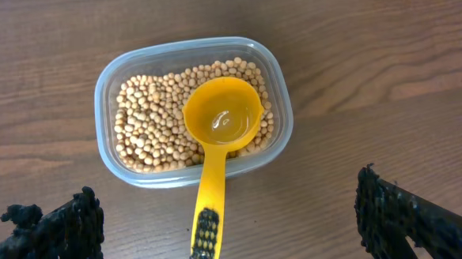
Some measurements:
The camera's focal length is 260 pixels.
**Operator question: is the bowl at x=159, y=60 on the right of the gripper? Return a boolean.**
False

**how far ahead along the gripper direction is the yellow scoop
Report lengths in centimeters. No need to be exact. Digits only.**
15

**What forward distance along the gripper's axis separates the fingertips from the bowl? Report lengths in centimeters. No need to be exact. Digits only.**
16

